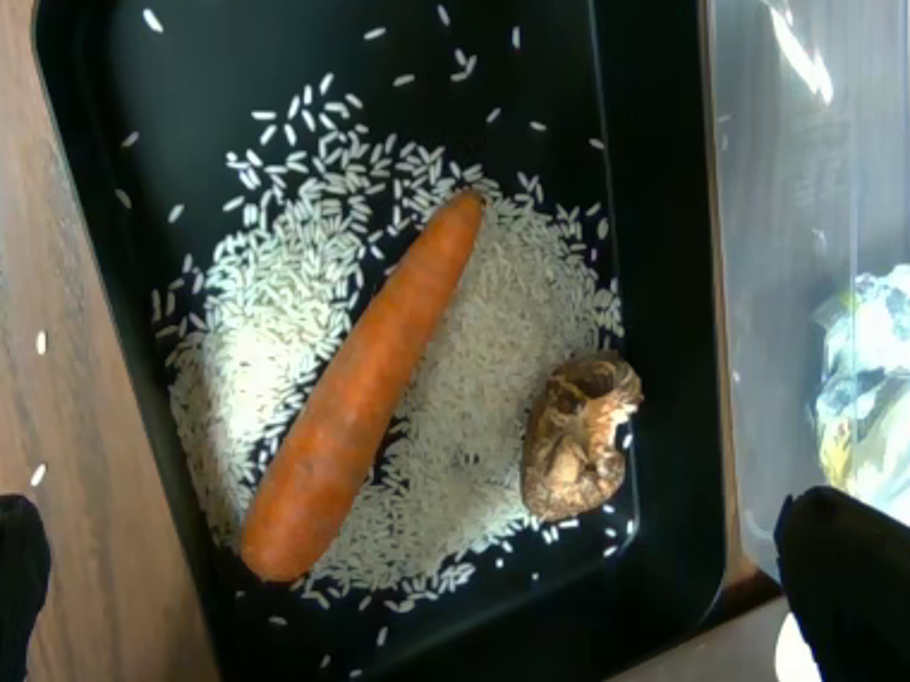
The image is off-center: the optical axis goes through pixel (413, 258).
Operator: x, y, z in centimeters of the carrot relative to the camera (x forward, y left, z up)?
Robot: [23.5, 2.8, -6.2]
